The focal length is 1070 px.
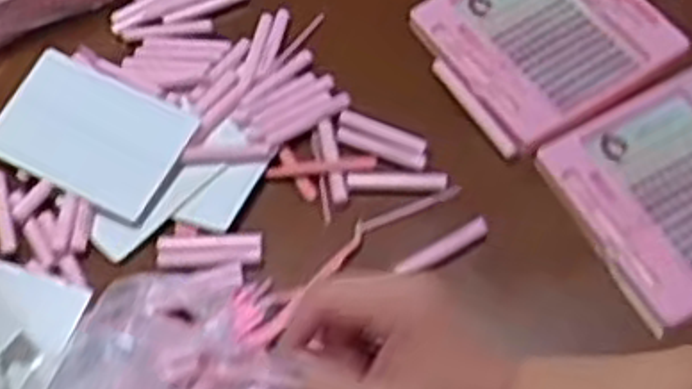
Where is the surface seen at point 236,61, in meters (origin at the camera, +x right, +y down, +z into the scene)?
(-0.105, -0.127, 1.026)

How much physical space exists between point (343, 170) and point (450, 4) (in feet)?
0.702

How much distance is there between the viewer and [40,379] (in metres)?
0.842

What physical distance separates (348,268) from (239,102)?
19.8 centimetres

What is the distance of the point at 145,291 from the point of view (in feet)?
2.824

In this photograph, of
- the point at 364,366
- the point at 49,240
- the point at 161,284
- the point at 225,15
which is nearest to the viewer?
the point at 364,366

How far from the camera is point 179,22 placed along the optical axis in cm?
107.5

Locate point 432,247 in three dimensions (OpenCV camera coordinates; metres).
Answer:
(0.073, 0.044, 0.900)

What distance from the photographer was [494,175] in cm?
92.7

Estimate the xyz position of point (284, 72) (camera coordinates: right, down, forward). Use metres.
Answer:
(-0.058, -0.116, 1.011)

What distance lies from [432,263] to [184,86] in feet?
0.983

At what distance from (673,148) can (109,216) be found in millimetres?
501

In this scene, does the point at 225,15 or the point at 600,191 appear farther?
the point at 225,15

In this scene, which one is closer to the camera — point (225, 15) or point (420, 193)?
point (420, 193)

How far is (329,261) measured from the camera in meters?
0.921

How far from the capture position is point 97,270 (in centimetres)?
94.9

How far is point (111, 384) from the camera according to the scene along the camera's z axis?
731 mm

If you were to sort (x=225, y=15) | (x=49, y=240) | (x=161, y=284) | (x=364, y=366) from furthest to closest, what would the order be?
(x=225, y=15)
(x=49, y=240)
(x=161, y=284)
(x=364, y=366)

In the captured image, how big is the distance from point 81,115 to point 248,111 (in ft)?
0.489

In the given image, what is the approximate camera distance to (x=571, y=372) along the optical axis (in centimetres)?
55.0

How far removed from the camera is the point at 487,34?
101.4 centimetres

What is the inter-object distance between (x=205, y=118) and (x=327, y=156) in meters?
0.115

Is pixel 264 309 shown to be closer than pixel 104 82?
Yes
